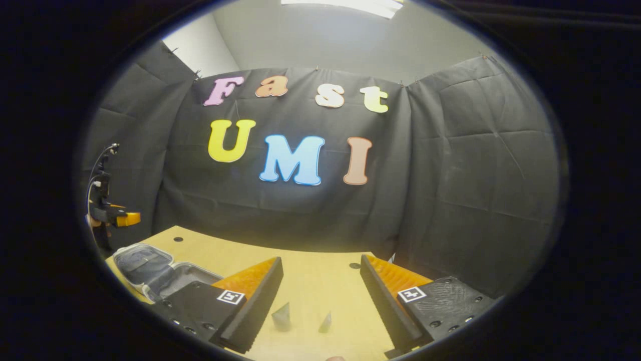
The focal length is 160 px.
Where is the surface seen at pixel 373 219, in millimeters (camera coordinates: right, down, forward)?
(290, 218, 839)

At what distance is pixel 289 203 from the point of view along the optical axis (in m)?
0.802

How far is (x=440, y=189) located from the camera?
2.045 ft

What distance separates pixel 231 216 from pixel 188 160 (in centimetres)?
51.1

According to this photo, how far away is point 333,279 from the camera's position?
50.2cm

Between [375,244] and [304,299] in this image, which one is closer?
[304,299]

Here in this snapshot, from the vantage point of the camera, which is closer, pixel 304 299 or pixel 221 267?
pixel 304 299

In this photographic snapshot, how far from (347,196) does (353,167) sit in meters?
0.177

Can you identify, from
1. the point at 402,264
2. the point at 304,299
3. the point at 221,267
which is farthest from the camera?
the point at 402,264

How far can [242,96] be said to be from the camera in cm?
77.8

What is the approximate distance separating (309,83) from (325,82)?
0.340 feet

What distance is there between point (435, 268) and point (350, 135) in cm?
91.9

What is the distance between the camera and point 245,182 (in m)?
0.781

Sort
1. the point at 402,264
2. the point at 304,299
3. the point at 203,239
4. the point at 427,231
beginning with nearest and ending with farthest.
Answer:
the point at 304,299 → the point at 203,239 → the point at 427,231 → the point at 402,264

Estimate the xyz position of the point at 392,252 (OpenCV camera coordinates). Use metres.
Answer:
(0.445, 0.480, 0.849)

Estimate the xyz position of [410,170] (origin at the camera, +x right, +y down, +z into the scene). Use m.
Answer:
(0.529, -0.095, 0.837)

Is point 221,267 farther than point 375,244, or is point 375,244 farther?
point 375,244

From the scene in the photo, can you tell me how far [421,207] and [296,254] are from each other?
684 mm

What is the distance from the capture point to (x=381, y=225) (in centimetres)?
84.2

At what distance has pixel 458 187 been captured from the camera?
1.735 feet

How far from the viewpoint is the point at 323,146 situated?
82.0cm

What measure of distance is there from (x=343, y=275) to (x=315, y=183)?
515mm

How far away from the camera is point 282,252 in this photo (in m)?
0.661
